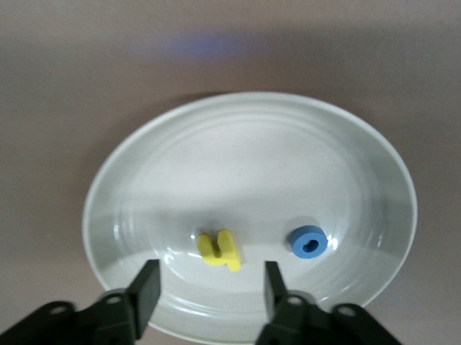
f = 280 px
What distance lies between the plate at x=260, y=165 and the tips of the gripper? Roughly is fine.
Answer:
The gap is 3 inches.
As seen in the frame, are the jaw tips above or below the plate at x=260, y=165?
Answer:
In the frame, the jaw tips are below the plate at x=260, y=165.
